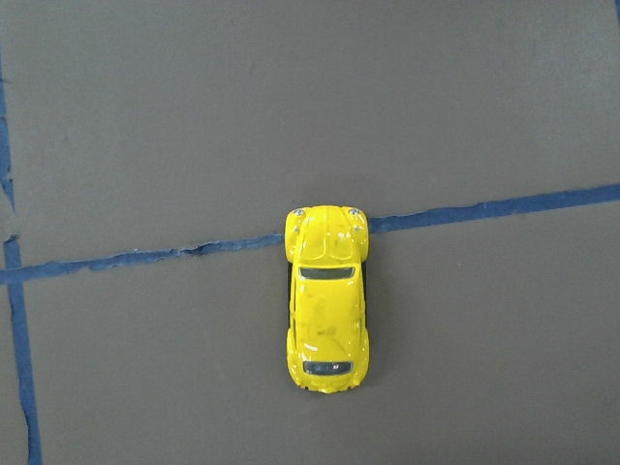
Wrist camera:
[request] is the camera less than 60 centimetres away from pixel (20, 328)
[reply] yes
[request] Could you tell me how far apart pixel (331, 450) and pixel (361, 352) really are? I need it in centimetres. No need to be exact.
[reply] 7 centimetres
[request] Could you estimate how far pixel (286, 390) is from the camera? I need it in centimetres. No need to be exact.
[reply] 27 centimetres
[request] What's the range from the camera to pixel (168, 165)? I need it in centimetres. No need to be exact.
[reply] 28 centimetres
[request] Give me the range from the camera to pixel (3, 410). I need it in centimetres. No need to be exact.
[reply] 28 centimetres
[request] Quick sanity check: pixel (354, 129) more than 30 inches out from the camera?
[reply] no
